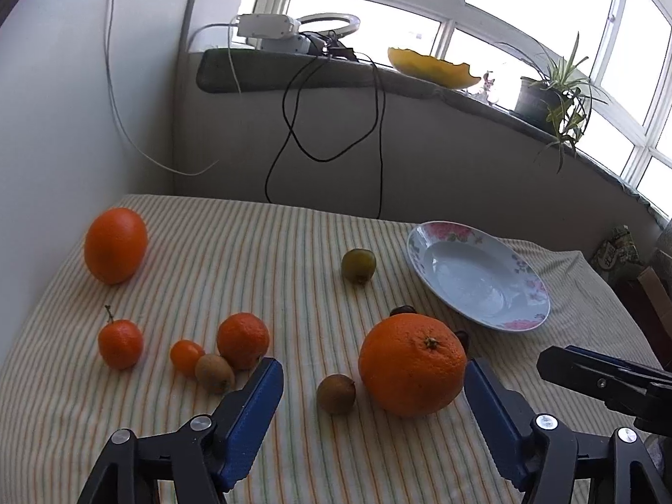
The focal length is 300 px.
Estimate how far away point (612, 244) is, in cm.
74.0
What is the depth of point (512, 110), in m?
0.601
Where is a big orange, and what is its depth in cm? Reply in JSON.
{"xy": [412, 362], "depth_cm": 17.1}
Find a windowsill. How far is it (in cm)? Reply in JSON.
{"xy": [332, 73], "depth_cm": 41.0}
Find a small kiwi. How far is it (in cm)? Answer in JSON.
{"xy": [336, 394], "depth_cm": 17.9}
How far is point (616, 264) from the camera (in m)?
0.721
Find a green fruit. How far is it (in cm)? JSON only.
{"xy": [359, 265], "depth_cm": 27.9}
